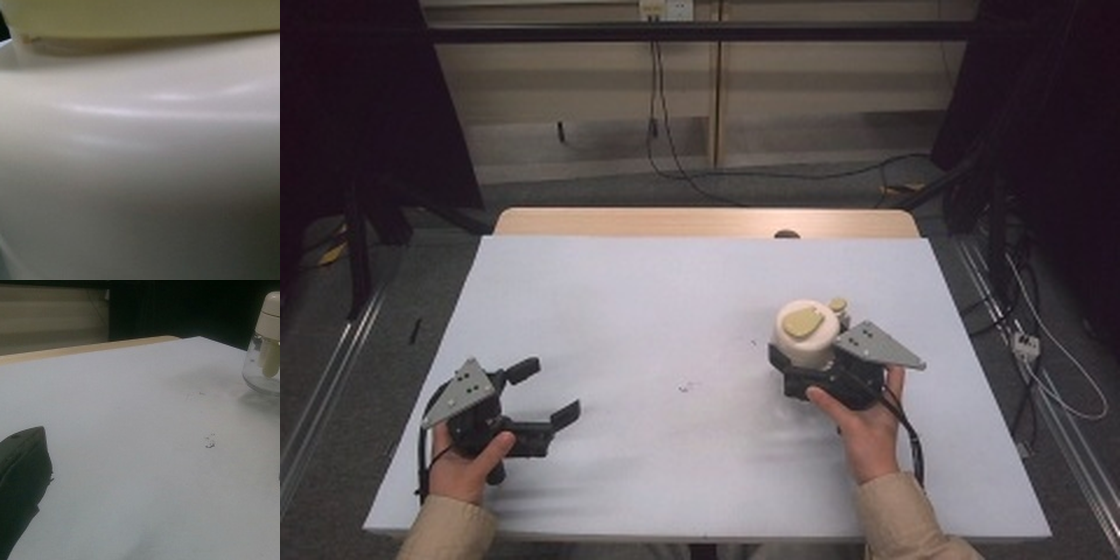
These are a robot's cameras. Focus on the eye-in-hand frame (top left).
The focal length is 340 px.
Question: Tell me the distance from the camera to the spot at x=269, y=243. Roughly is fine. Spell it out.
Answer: forty-seven millimetres

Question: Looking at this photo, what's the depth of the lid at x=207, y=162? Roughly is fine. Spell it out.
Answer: forty-four millimetres

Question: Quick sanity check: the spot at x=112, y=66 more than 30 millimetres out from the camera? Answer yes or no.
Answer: yes

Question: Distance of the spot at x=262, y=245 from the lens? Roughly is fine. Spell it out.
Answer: forty-seven millimetres

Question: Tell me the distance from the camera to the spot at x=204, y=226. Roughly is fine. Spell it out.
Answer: forty-six millimetres

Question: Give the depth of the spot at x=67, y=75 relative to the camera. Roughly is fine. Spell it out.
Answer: fifty-seven millimetres

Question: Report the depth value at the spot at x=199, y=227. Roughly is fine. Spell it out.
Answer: forty-six millimetres

